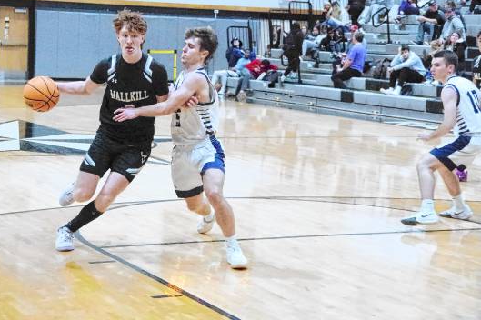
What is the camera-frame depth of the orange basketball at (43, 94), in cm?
570.3
